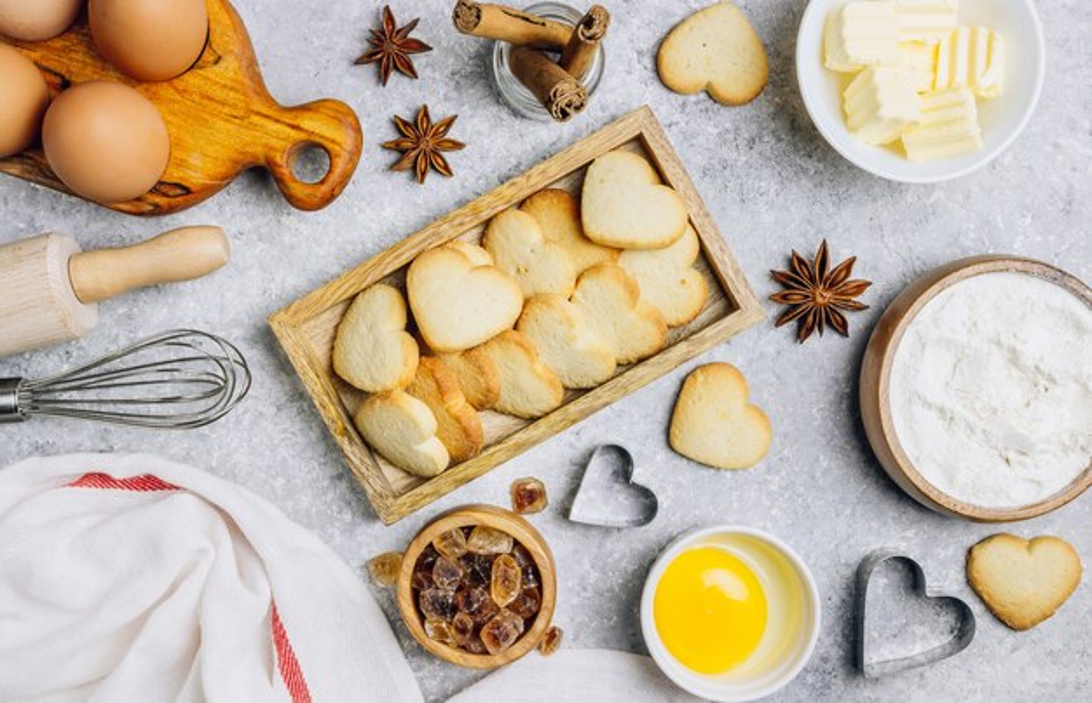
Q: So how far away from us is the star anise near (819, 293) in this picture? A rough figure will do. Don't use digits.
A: Sixty-two centimetres.
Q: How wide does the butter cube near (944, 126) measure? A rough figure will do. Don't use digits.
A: Three centimetres.
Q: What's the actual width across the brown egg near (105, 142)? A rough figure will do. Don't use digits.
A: Five centimetres.
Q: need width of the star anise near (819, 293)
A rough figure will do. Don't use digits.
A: Four centimetres.
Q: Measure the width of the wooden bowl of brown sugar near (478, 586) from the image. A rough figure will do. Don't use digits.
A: Six centimetres.
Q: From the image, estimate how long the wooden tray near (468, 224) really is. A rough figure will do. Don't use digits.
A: Sixteen centimetres.
